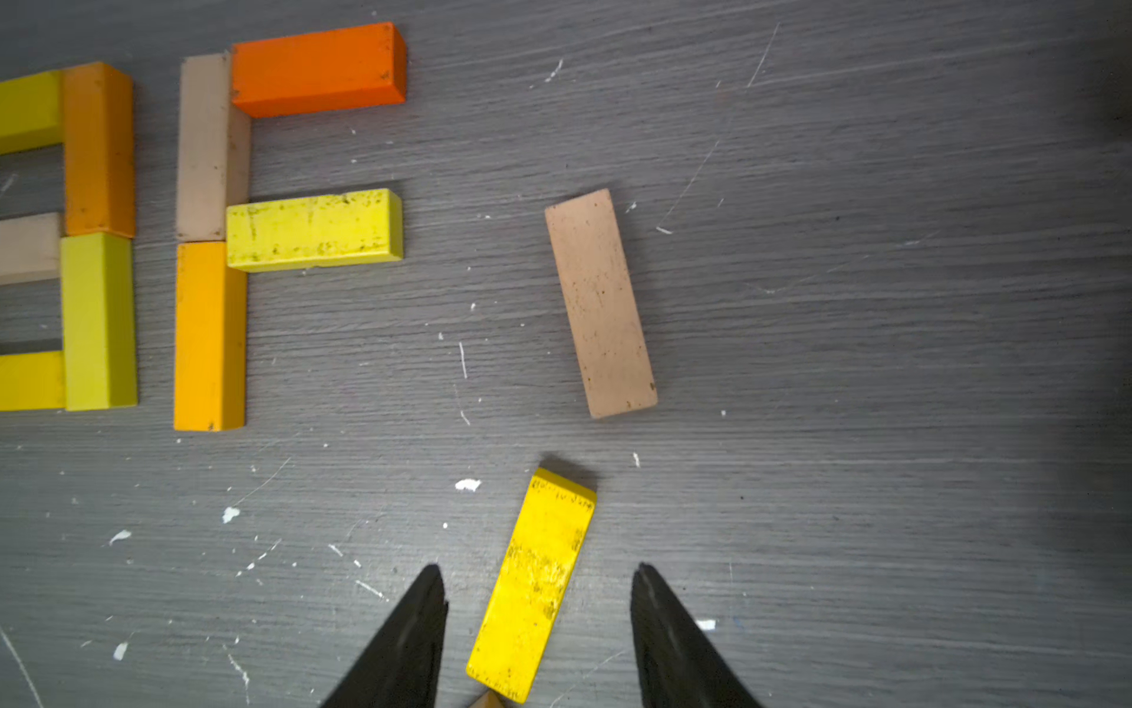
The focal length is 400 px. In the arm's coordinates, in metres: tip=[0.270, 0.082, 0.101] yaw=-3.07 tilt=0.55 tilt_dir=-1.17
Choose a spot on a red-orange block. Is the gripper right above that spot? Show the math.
Red-orange block: at (319, 68)
Where the gripper would land: (585, 492)
Offset right in the image: about -0.132 m
Offset up in the image: about 0.192 m
Image right, in the arm's axes = (cos(yaw), sin(yaw)) = (cos(-3.07), sin(-3.07)) = (-0.997, -0.072)
Image up, in the arm's axes = (-sin(yaw), cos(yaw)) = (0.072, -0.997)
Move = offset right * image right + offset up * image up = -0.132 * (-0.997, -0.072) + 0.192 * (0.072, -0.997) = (0.145, -0.182) m
Target = tip + move = (0.270, 0.082) + (0.145, -0.182) = (0.415, -0.100) m
Distance to move = sqrt(0.145^2 + (-0.182)^2) = 0.233 m
Lined up (within 0.02 m)? 0.233 >= 0.02, so no
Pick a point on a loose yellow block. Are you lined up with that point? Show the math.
Loose yellow block: at (555, 521)
Where the gripper would land: (585, 492)
Offset right in the image: about -0.013 m
Offset up in the image: about -0.012 m
Image right, in the arm's axes = (cos(yaw), sin(yaw)) = (cos(-3.07), sin(-3.07)) = (-0.997, -0.072)
Image up, in the arm's axes = (-sin(yaw), cos(yaw)) = (0.072, -0.997)
Move = offset right * image right + offset up * image up = -0.013 * (-0.997, -0.072) + (-0.012) * (0.072, -0.997) = (0.012, 0.013) m
Target = tip + move = (0.270, 0.082) + (0.012, 0.013) = (0.282, 0.095) m
Distance to move = sqrt(0.012^2 + 0.013^2) = 0.018 m
Lined up (within 0.02 m)? 0.018 < 0.02, so yes
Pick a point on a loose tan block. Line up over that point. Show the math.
Loose tan block: at (600, 304)
Where the gripper would land: (585, 492)
Offset right in the image: about 0.008 m
Offset up in the image: about 0.077 m
Image right, in the arm's axes = (cos(yaw), sin(yaw)) = (cos(-3.07), sin(-3.07)) = (-0.997, -0.072)
Image up, in the arm's axes = (-sin(yaw), cos(yaw)) = (0.072, -0.997)
Move = offset right * image right + offset up * image up = 0.008 * (-0.997, -0.072) + 0.077 * (0.072, -0.997) = (-0.002, -0.077) m
Target = tip + move = (0.270, 0.082) + (-0.002, -0.077) = (0.268, 0.005) m
Distance to move = sqrt((-0.002)^2 + (-0.077)^2) = 0.077 m
Lined up before moving (within 0.02 m)? 0.077 >= 0.02, so no
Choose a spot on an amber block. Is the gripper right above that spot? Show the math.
Amber block: at (209, 338)
Where the gripper would land: (585, 492)
Offset right in the image: about -0.196 m
Offset up in the image: about 0.066 m
Image right, in the arm's axes = (cos(yaw), sin(yaw)) = (cos(-3.07), sin(-3.07)) = (-0.997, -0.072)
Image up, in the arm's axes = (-sin(yaw), cos(yaw)) = (0.072, -0.997)
Move = offset right * image right + offset up * image up = -0.196 * (-0.997, -0.072) + 0.066 * (0.072, -0.997) = (0.200, -0.052) m
Target = tip + move = (0.270, 0.082) + (0.200, -0.052) = (0.470, 0.030) m
Distance to move = sqrt(0.200^2 + (-0.052)^2) = 0.207 m
Lined up (within 0.02 m)? 0.207 >= 0.02, so no
